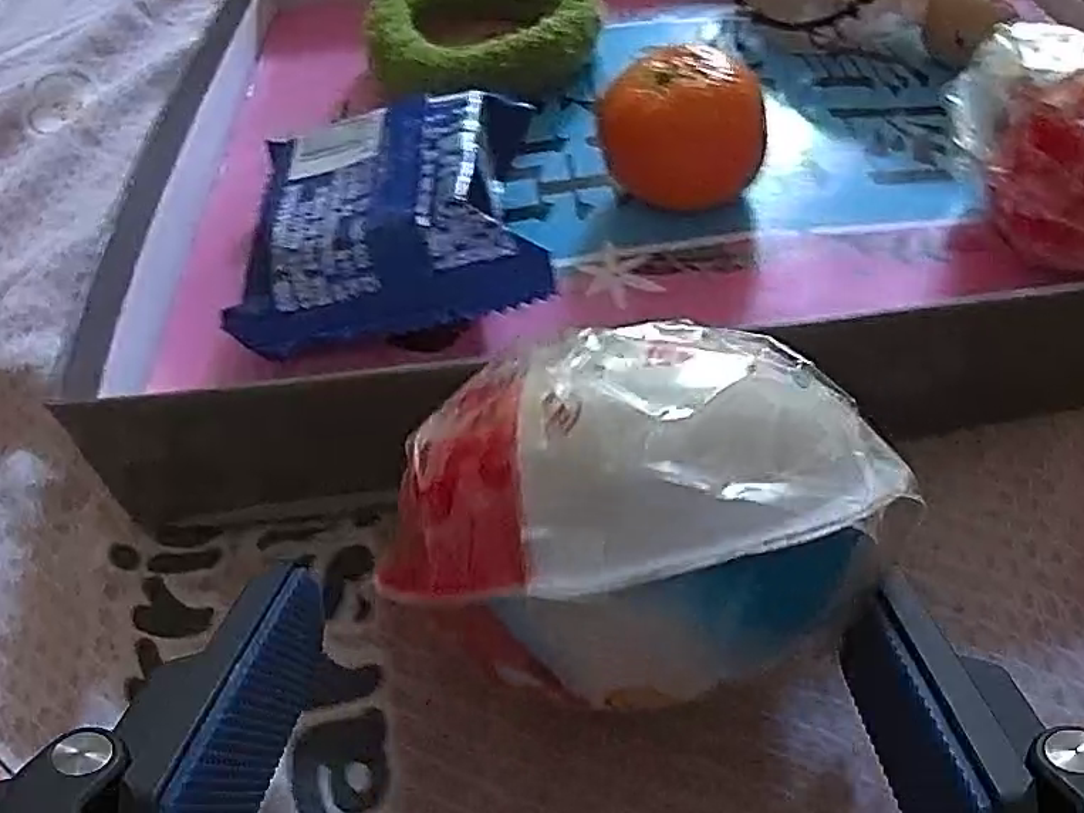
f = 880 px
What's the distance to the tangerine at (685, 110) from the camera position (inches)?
Looks like 7.3 inches.

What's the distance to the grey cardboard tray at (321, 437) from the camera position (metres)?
Its depth is about 0.142 metres.

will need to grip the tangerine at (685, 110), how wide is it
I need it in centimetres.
3.7 centimetres or so.

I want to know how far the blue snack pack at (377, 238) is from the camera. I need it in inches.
Around 6.5 inches.

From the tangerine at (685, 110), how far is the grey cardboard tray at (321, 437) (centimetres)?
That's roughly 10.3 centimetres.

